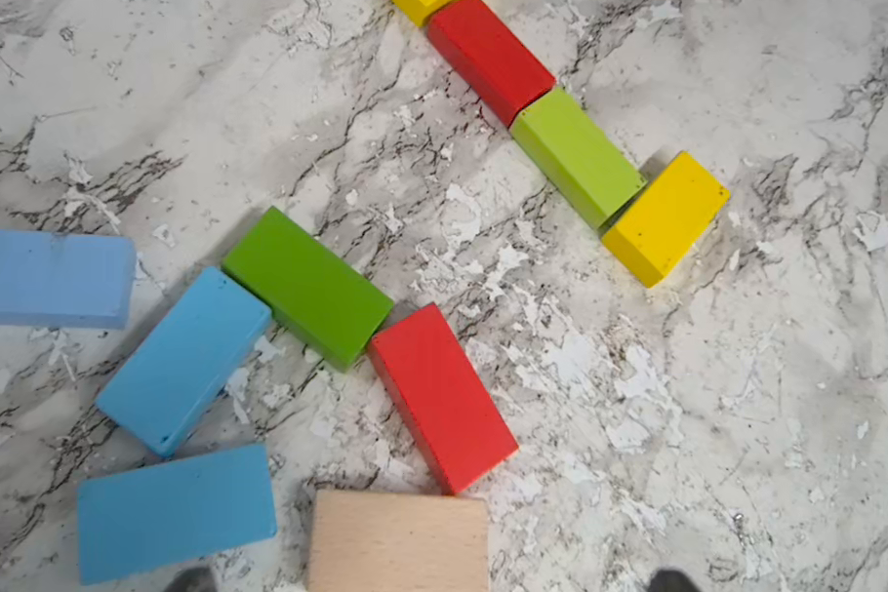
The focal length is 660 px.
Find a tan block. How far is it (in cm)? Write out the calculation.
Position in the image: (398, 544)
Edges: (309, 541), (488, 548)
Apparent size = √((488 - 309)² + (548 - 541)²) = 179 px
True size ≈ 6.0 cm
Depth = focal length × true size / apparent size = 660 × 6.0 / 179 = 22.1 cm
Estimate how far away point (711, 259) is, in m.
0.311
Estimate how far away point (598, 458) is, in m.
0.258
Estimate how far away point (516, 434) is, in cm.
25.5
